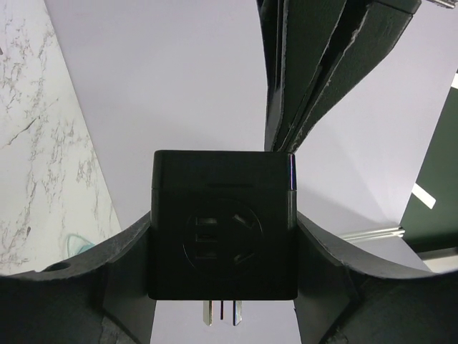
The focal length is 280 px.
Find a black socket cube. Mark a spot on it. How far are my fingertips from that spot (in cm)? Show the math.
Where the fingertips would meet: at (224, 211), depth ~ 14.9 cm
Black socket cube: at (223, 233), depth ~ 10.9 cm
Ahead = object depth - fingertip depth = 10.9 - 14.9 = -4.0 cm
Right of the fingertips ~ 0.0 cm
Down from the fingertips ~ 0.3 cm
Distance = sqrt(ahead**2 + right**2 + down**2) = sqrt((-4.0)**2 + 0.0**2 + 0.3**2) = 4.0 cm
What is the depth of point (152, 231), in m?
0.112
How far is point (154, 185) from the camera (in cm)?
11.1
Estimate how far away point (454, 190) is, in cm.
162.1
